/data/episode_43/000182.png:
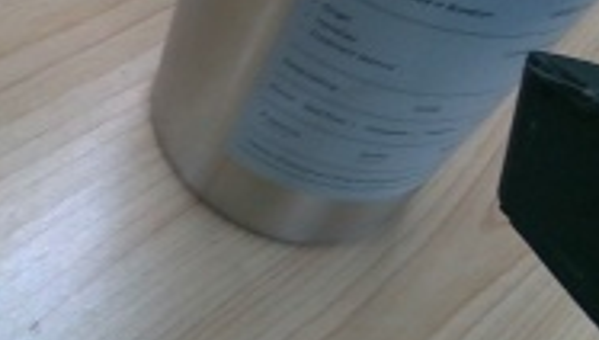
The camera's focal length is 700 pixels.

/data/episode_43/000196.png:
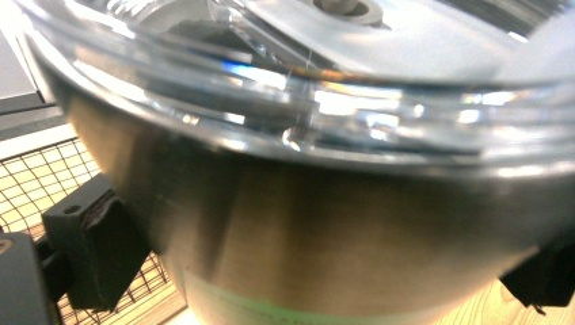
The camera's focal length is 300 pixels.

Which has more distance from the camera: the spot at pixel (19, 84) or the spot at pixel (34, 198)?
The spot at pixel (19, 84).

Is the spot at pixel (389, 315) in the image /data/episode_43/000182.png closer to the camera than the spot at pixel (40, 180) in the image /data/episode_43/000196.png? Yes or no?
Yes.

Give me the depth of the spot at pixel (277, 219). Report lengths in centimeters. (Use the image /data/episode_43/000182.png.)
19.1 centimetres.

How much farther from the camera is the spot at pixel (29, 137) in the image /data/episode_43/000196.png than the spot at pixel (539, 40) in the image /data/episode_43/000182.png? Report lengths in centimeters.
23.7 centimetres.

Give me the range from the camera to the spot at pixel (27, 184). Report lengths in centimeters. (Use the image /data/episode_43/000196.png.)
32.3 centimetres.

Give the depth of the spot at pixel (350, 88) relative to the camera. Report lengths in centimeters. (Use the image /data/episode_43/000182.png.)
14.8 centimetres.

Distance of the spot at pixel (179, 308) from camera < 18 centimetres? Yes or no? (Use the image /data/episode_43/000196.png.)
No.

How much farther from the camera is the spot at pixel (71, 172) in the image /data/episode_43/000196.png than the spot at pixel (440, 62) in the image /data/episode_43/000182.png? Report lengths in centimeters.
20.0 centimetres.

